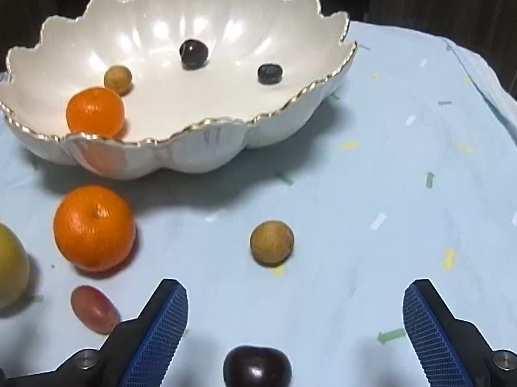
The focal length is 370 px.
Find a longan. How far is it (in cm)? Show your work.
Position in the image: (270, 244)
Opposite edges: (272, 220), (272, 267)
Apparent size = 267 - 220 = 47 px
Real size ≈ 2.4 cm
Depth = focal length * real size / apparent size = 370 * 2.4 / 47 = 18.9 cm
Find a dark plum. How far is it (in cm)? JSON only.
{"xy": [256, 374], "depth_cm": 13.1}
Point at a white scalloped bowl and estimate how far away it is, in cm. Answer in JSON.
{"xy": [291, 121], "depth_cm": 20.6}
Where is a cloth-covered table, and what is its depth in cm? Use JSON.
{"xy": [471, 227], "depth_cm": 21.0}
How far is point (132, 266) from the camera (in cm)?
18.4
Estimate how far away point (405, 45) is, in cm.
38.5
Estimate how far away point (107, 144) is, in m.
0.160
